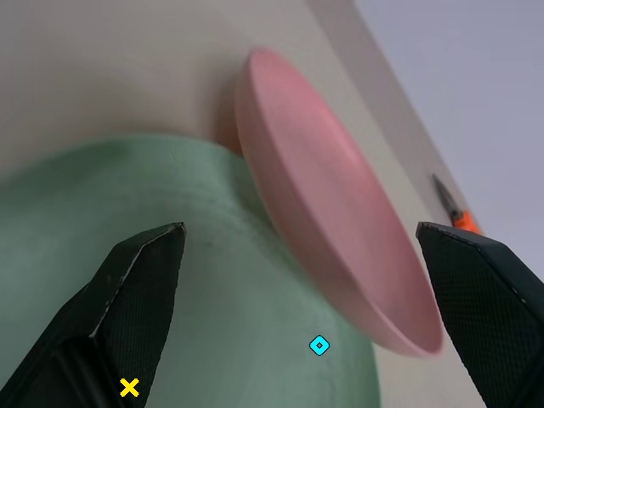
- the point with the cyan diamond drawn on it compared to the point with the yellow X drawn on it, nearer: the point with the yellow X drawn on it
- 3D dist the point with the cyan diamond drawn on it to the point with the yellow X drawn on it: 14.9 cm
